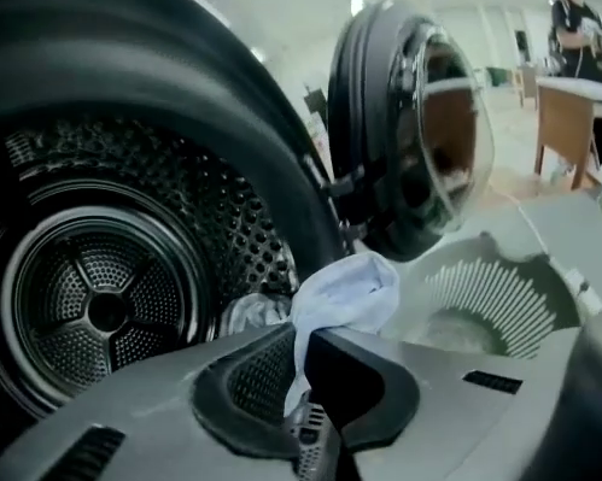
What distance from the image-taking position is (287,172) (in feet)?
0.504

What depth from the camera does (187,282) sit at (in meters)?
0.455

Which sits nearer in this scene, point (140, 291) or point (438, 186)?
point (438, 186)

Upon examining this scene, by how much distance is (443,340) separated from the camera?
1.294 ft

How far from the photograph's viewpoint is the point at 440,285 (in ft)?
1.161

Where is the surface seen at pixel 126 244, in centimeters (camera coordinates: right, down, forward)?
(-42.6, 1.2, 33.9)

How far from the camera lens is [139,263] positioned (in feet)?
1.186

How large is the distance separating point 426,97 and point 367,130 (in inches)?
3.36

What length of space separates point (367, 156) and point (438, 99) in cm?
11.5

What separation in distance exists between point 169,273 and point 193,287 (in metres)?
0.078

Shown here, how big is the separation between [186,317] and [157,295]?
103mm

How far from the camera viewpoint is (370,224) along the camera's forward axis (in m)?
0.228

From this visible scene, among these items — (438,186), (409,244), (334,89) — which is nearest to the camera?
(334,89)

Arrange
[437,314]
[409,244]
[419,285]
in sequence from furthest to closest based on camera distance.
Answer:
[437,314], [419,285], [409,244]

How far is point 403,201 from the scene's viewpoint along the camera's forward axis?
20.7 centimetres

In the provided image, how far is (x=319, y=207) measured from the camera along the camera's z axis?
194mm

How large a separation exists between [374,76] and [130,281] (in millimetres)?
587

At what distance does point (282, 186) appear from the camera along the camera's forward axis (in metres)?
0.162

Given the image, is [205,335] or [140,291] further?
[205,335]

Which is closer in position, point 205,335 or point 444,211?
point 444,211

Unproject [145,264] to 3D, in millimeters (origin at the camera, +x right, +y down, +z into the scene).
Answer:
(-394, 64, 374)

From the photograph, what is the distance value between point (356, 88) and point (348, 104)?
0.70 inches

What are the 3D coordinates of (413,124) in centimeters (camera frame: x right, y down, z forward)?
(12.0, -12.2, 15.6)
